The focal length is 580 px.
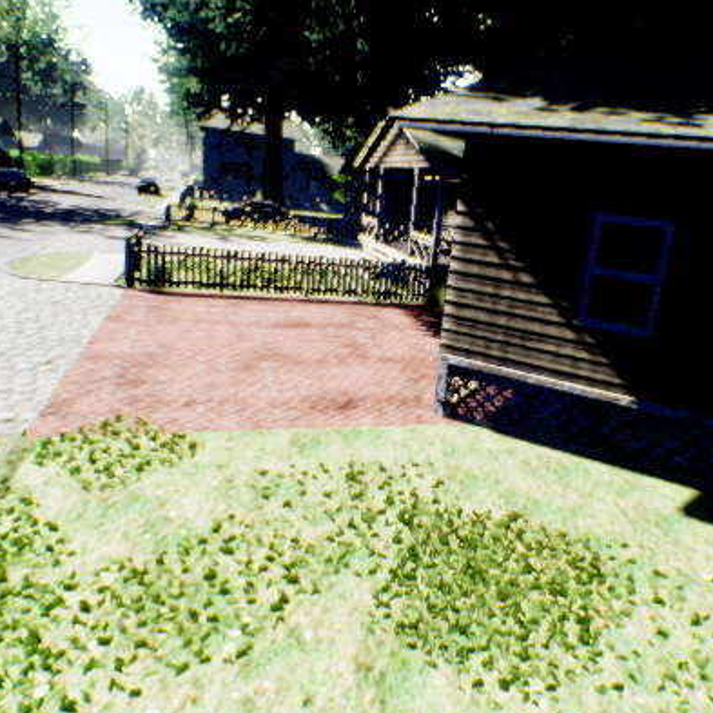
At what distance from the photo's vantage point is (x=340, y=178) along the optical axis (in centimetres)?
6559

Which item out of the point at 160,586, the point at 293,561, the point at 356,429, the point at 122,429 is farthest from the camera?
the point at 356,429

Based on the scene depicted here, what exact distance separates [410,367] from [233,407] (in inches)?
163

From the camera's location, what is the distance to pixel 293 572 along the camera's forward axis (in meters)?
5.58

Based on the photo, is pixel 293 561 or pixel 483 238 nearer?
pixel 293 561

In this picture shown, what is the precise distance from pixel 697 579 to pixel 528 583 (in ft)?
6.21

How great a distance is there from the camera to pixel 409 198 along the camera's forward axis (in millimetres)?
37614

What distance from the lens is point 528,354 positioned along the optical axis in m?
8.54

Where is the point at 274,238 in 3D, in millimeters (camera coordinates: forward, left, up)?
(34497, 4585, 6967)

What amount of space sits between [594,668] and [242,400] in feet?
21.5

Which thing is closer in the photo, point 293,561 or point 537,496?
point 293,561

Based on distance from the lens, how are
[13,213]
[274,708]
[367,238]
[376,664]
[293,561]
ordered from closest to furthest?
[274,708] < [376,664] < [293,561] < [367,238] < [13,213]

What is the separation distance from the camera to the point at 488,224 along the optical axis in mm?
8460

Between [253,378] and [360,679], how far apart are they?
6.79 metres

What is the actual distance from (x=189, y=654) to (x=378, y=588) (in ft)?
5.35

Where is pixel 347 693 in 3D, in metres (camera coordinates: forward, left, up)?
(4.32, 0.04, -2.41)

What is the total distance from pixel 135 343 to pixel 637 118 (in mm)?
9838

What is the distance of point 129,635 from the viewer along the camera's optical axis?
4.75 metres

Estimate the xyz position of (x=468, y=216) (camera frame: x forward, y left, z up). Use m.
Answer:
(8.61, -1.74, 2.14)

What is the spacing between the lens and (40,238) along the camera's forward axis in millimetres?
24713

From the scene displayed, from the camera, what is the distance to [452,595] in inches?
209

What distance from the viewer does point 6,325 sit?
40.5 feet
